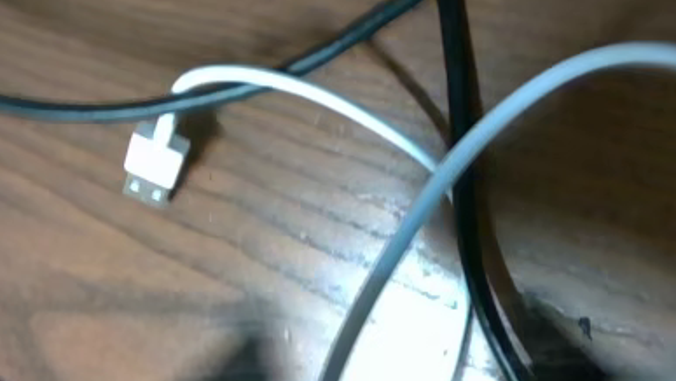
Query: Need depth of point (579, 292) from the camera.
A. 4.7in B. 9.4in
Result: A.
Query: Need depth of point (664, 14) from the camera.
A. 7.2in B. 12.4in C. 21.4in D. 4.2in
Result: D.
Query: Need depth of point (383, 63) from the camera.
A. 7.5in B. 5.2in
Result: B.
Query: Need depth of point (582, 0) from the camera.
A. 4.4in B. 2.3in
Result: A.
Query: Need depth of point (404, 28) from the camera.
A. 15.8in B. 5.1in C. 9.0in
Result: B.
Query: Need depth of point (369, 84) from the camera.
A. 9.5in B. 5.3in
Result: B.
